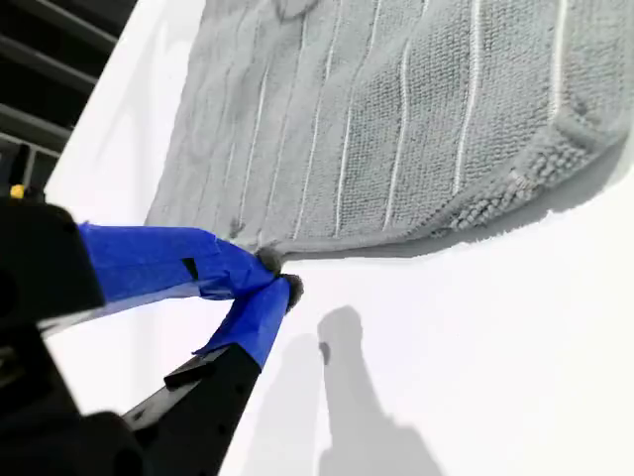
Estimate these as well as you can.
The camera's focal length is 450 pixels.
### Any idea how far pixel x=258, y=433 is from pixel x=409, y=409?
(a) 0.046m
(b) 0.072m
b

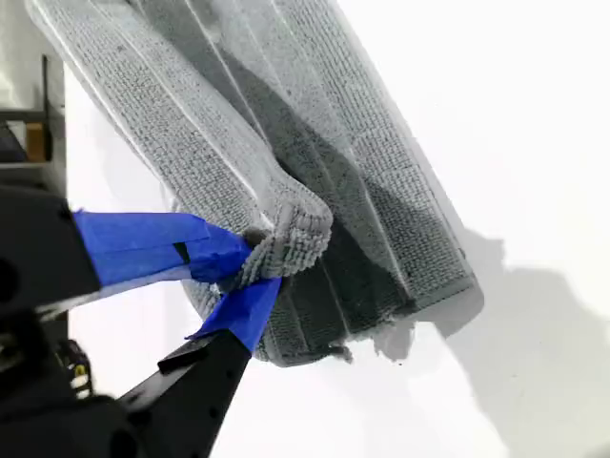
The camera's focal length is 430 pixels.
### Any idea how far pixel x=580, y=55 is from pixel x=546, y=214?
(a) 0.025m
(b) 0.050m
b

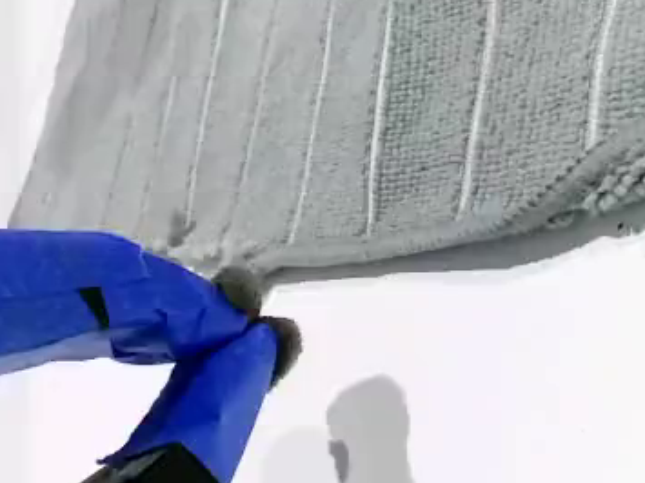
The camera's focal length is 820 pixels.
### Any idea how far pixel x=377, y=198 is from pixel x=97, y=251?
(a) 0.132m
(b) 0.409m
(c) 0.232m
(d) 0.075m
d

